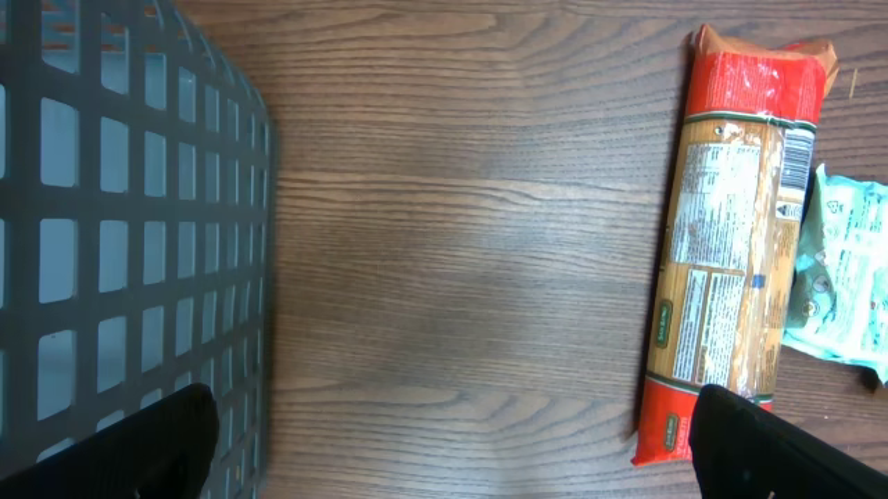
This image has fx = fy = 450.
the teal packet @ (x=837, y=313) approach depth from the fingertips	17.4 centimetres
lateral gap from the fingertips to the white barcode label @ (x=799, y=137)	Right 22.9 centimetres
sideways alignment to the teal packet	Right 25.7 centimetres
TCP to the white barcode label @ (x=799, y=137) along tool axis	22.0 centimetres
the white barcode label @ (x=799, y=137) vertical displacement from fingertip boresight, wrist camera	Up 1.1 centimetres
